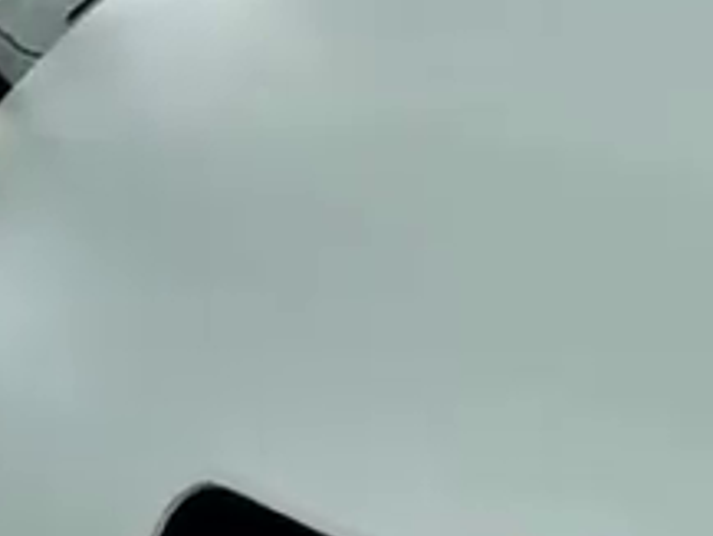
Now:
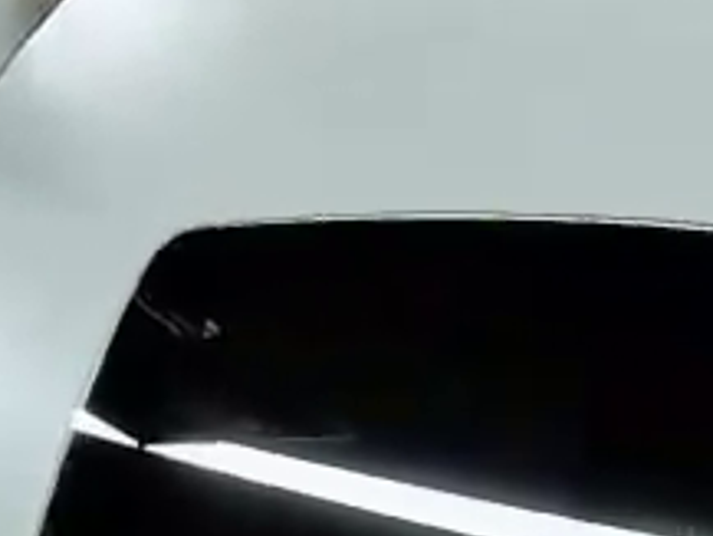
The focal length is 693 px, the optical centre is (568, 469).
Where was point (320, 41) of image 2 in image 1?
[419, 181]
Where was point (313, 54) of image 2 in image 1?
[409, 203]
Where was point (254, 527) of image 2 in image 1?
out of view
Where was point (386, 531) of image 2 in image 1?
out of view
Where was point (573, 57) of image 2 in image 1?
out of view
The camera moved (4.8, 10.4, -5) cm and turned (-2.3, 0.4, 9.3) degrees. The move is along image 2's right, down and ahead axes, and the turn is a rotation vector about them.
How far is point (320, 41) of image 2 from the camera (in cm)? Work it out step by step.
In image 1: (419, 181)
Lens distortion: too large to triangulate
Depth ≈ 26.7 cm
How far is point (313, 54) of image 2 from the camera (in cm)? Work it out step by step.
In image 1: (409, 203)
Lens distortion: too large to triangulate
Depth ≈ 26.3 cm
